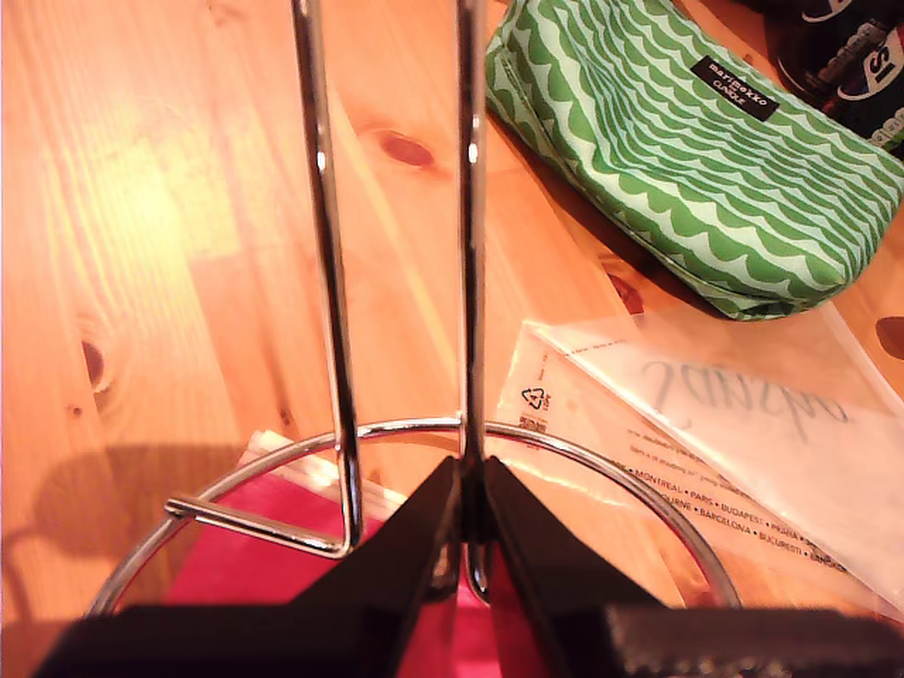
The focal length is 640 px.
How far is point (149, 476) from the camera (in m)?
0.23
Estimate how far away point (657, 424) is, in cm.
28.5
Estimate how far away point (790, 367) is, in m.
0.32
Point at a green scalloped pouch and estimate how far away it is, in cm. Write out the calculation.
Location: (678, 157)
Edge pixels: (501, 24), (862, 272)
Span in the image = √((862 − 501)² + (272 − 24)²) = 438 px
Physical span ≈ 21.1 cm
Distance from the camera = focal length × physical span ÷ span in the image = 640 × 21.1 ÷ 438 = 30.8 cm
